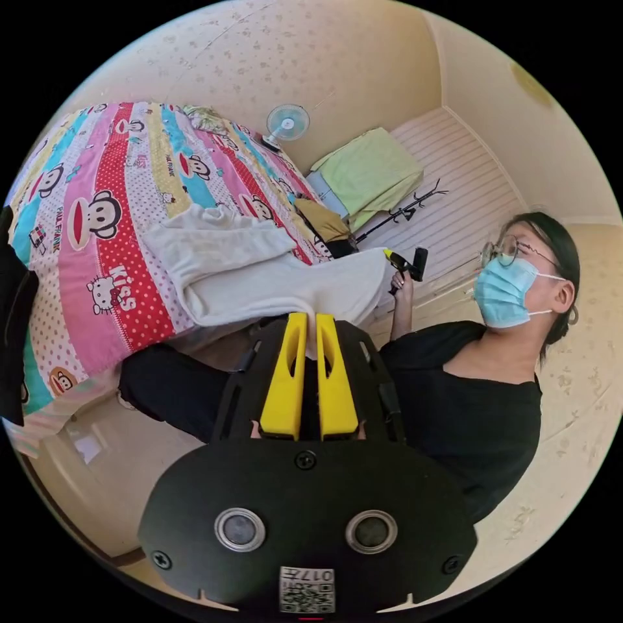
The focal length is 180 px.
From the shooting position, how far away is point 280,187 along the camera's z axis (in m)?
0.915

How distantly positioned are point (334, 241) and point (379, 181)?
5.070 ft

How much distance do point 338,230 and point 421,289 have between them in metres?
1.916

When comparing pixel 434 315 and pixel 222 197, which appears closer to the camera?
pixel 222 197

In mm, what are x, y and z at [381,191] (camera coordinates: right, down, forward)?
(805, -1502, 1773)

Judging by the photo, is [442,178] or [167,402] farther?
[442,178]

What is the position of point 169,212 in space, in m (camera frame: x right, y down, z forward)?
(-0.400, -0.294, 0.360)

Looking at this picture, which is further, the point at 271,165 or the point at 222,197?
the point at 271,165

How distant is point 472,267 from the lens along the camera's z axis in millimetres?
1756

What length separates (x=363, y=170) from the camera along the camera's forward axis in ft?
5.687

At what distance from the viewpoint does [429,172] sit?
5.144 ft

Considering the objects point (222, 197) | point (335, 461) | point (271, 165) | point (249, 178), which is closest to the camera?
point (335, 461)

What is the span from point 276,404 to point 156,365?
350 millimetres

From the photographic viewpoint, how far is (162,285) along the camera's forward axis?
304 mm

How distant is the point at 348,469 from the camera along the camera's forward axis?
0.043 m

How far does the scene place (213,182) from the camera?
54.1cm

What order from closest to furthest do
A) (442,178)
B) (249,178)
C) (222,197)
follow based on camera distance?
(222,197) < (249,178) < (442,178)

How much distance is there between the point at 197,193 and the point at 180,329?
0.488 metres

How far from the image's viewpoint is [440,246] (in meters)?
1.962

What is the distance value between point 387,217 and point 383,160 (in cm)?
74.0

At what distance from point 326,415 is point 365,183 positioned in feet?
8.091

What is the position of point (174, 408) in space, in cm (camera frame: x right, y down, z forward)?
(-24.9, 16.0, 24.6)

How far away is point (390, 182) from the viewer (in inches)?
66.45
